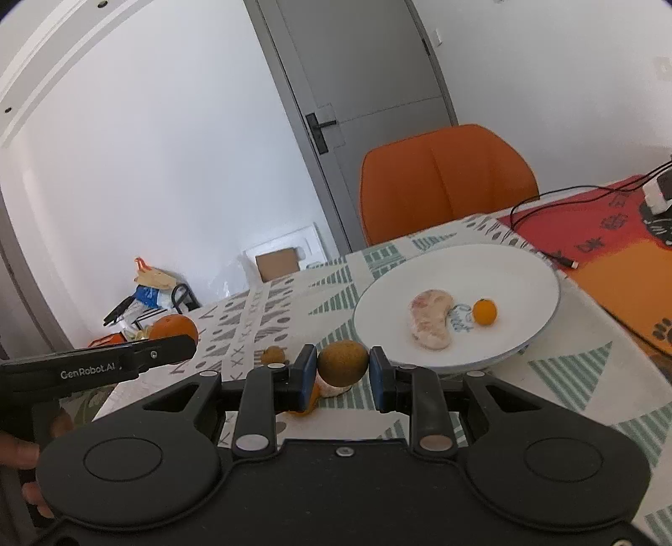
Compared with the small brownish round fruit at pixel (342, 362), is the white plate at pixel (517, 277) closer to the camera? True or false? False
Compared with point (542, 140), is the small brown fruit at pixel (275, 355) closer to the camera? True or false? True
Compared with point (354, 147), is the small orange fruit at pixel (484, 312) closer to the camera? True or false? True
